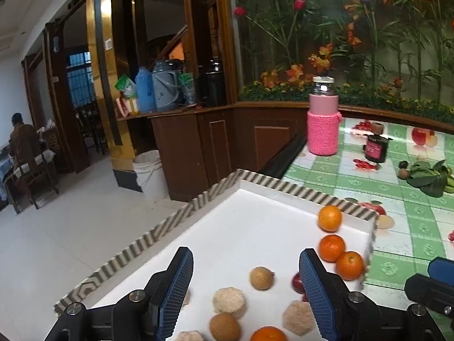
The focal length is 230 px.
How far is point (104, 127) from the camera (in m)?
1.849
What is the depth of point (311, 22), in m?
0.997
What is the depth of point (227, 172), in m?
1.652
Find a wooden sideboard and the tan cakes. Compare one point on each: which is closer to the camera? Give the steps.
Wooden sideboard: at (189, 135), depth ≈ 144.5 cm
Tan cakes: at (229, 302), depth ≈ 18.7 cm
Compare the depths: 18.7 < 144.5
Closer to the camera: tan cakes
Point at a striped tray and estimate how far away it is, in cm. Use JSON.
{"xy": [160, 231], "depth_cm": 25.1}
